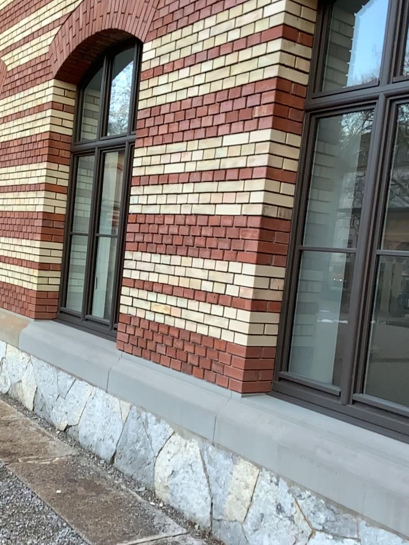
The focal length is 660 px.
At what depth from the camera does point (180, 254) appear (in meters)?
4.47

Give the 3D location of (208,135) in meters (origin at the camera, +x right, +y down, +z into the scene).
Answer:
(0.02, -0.88, 4.29)

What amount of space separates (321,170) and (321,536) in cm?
218

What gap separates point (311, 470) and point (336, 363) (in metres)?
0.69

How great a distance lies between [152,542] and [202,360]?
1.13 metres

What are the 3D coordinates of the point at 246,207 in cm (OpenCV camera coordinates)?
(25, -38, 396)

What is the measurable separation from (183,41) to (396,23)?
1654 mm

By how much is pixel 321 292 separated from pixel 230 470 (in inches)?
49.7

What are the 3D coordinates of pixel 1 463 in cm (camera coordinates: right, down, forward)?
(-145, 138, 469)

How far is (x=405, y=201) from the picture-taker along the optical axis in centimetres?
343

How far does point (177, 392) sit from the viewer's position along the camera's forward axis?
168 inches

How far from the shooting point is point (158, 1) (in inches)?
195

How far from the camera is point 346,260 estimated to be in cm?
416

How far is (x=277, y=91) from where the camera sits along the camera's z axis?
3.89 meters

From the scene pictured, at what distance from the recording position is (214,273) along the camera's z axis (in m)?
4.14

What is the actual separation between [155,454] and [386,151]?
2.42 m

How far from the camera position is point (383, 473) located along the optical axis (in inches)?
115

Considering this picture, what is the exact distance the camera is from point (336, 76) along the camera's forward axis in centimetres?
426
